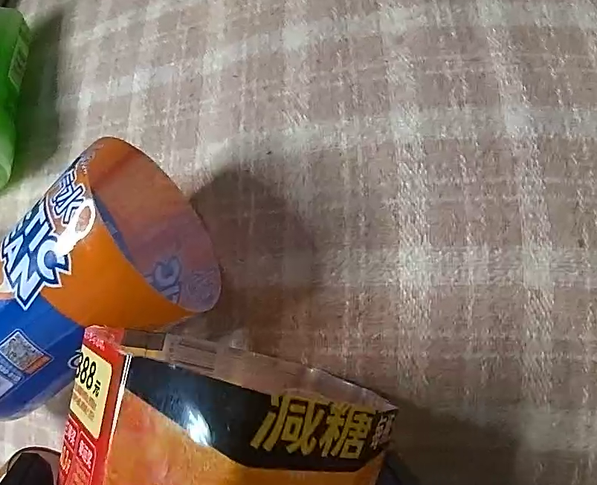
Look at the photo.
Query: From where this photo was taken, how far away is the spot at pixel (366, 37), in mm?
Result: 164 millimeters, roughly.
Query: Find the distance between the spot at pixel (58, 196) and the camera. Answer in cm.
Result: It's 11.9 centimeters away.
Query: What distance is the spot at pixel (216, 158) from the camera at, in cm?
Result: Close to 17.6 centimeters.
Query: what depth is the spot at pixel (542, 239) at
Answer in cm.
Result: About 12.9 centimeters from the camera.
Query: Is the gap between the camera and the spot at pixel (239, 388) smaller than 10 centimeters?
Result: yes
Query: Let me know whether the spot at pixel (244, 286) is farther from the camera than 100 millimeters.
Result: yes
